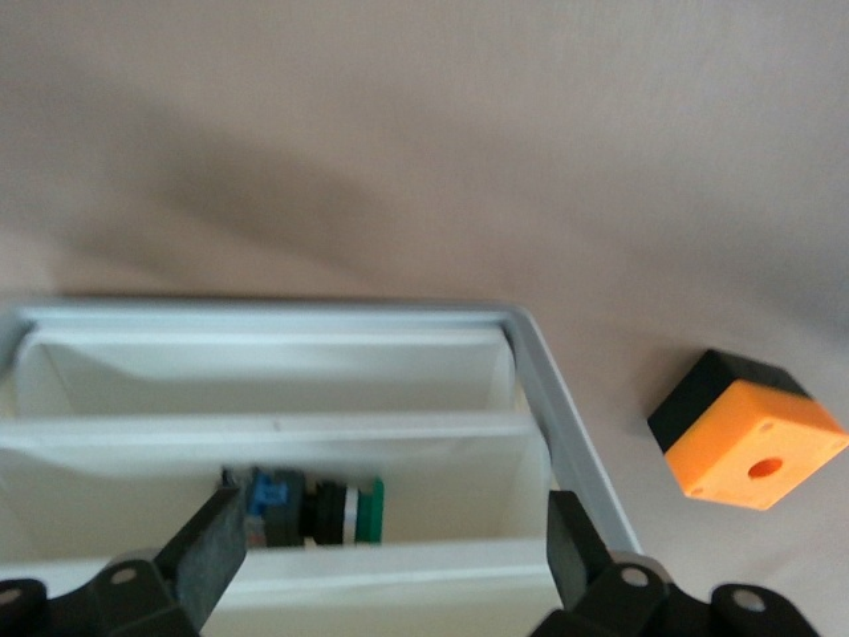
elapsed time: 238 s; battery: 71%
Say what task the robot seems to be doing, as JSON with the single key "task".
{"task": "picking up a push button from a divided bin, perhaps to fit it into a box with a hole"}
Can you see if the green-capped button @ (326, 511) is left of the fingertips? Yes or no?
Yes
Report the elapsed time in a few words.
238 s
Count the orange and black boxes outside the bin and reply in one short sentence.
There is one orange and black box.
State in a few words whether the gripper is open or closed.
The gripper is open.
